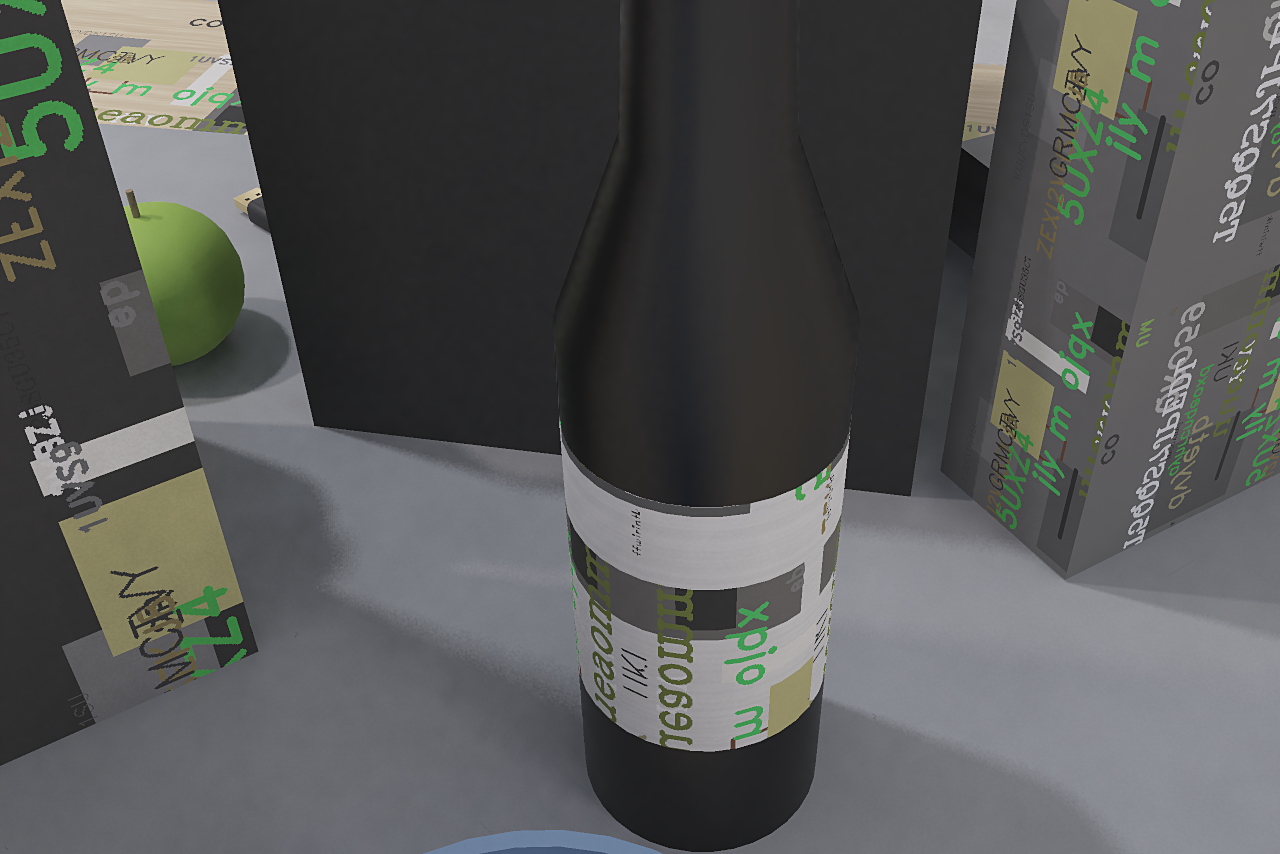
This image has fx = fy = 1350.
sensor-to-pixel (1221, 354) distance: 36.8 cm
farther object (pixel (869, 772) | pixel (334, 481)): pixel (334, 481)
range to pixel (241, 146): 61.4 cm
